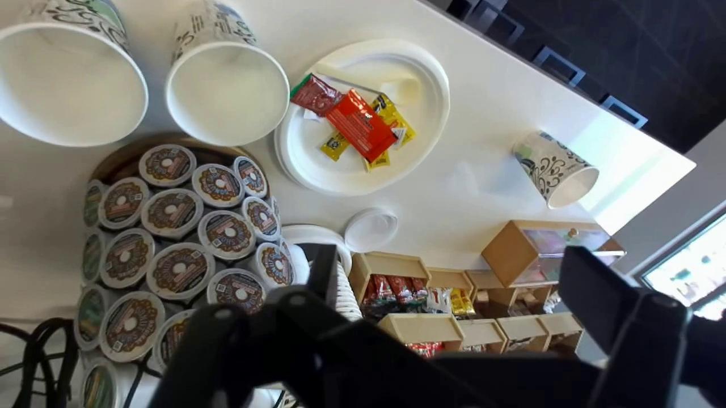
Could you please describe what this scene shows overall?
Patterned paper cups, a round holder full of single-serve pods, and a plate with a pale utensil and some red and yellow packets are set out on a white surface. A wooden organizer with small compartments holds more packets, and the dark parts of a gripper reach in from the bottom and right.
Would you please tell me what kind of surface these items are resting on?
A smooth white table or countertop
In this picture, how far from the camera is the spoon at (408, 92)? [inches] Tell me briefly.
Around 20.0 inches.
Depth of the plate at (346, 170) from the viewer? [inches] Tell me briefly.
Looks like 22.1 inches.
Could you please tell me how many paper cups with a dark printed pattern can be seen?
Three
